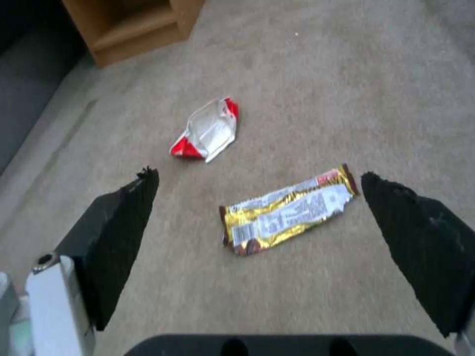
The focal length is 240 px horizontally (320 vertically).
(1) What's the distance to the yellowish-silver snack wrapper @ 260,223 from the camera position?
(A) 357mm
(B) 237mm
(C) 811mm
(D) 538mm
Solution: A
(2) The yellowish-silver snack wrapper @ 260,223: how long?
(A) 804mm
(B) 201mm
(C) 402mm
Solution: B
